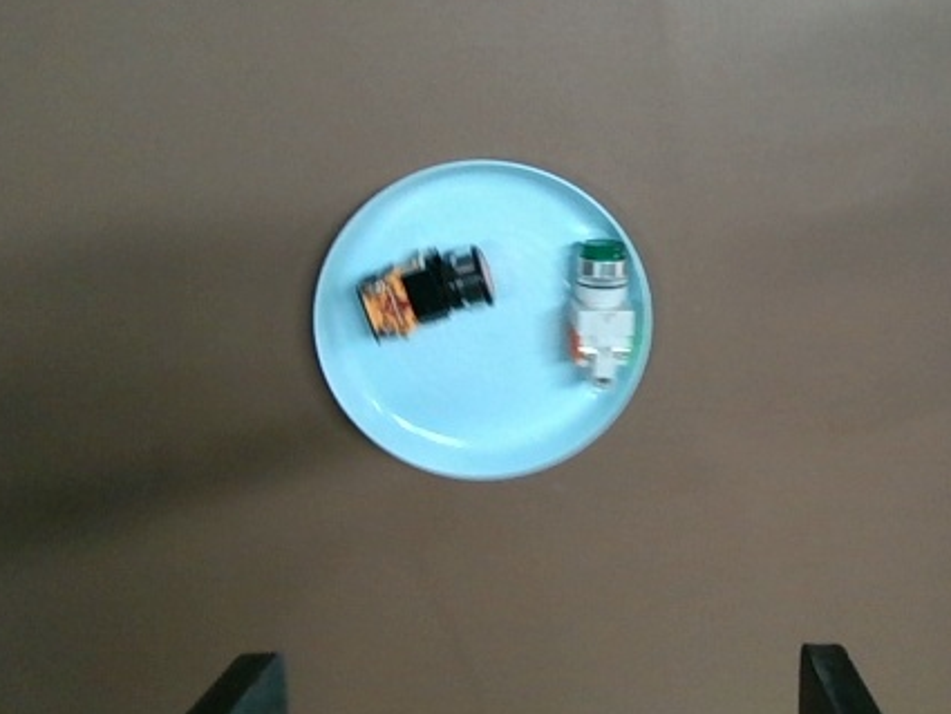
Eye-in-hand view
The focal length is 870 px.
Image-space vertical direction needed to move the light blue plate at (x=466, y=428) onto the orange switch: up or down?
Up.
Based on the image, is the light blue plate at (x=466, y=428) more than 0.33 m across?
No.
